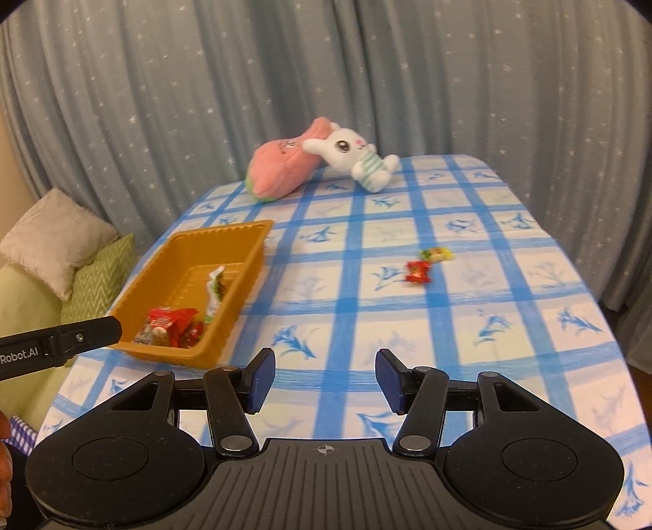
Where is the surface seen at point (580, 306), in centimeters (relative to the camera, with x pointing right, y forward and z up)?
(33.0, 28.9, -3.2)

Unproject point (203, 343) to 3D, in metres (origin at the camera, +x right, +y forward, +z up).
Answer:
(-0.126, 0.294, -0.063)

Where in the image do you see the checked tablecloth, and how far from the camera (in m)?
(448, 326), 0.329 m

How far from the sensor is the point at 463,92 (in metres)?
0.67

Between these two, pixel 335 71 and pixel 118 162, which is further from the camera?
pixel 118 162

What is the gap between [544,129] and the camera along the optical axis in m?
0.67

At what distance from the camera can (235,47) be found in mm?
644

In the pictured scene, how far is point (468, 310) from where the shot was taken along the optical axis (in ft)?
1.12

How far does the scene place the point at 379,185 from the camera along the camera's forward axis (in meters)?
0.59

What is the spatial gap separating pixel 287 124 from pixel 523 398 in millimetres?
953

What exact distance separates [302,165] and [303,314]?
0.38 m

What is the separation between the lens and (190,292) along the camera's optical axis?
48.4 cm

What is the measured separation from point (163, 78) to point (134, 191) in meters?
0.51

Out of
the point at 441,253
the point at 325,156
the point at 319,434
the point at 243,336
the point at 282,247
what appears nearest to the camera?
the point at 319,434

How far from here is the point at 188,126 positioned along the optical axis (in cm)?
81.3

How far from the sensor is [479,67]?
1.988 ft

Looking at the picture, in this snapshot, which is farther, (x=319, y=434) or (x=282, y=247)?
(x=282, y=247)

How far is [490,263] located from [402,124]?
53.3cm
